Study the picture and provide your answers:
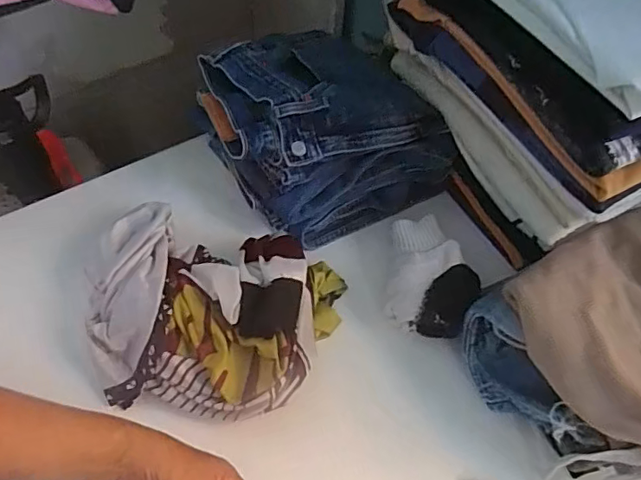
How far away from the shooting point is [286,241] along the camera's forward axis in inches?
22.22

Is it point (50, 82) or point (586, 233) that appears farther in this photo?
point (50, 82)

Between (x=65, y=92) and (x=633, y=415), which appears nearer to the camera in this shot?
(x=633, y=415)

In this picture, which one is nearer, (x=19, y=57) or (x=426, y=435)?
(x=426, y=435)

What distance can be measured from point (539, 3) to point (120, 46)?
882 mm

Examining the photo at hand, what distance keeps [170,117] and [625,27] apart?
975 millimetres

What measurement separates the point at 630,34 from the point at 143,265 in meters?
0.487

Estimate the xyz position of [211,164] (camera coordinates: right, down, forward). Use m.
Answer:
(-0.150, -0.103, 0.707)

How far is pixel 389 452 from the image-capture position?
537 mm

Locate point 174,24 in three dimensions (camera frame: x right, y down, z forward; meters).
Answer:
(-0.306, -0.450, 1.065)

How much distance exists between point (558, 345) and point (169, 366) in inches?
14.33

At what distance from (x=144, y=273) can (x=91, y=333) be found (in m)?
0.081

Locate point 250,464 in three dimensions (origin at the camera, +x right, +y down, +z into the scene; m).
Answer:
(-0.070, 0.221, 0.521)

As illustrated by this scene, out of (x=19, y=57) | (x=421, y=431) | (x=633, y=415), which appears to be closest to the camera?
(x=633, y=415)

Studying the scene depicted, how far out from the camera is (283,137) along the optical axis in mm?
571

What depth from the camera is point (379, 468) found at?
52.9 cm

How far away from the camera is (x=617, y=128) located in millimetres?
412

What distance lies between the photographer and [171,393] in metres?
0.528

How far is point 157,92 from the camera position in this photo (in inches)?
45.31

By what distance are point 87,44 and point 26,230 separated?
0.525 metres

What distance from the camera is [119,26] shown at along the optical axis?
1.021 meters

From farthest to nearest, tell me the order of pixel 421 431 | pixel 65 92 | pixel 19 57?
pixel 65 92
pixel 19 57
pixel 421 431

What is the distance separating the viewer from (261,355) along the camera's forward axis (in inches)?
20.29
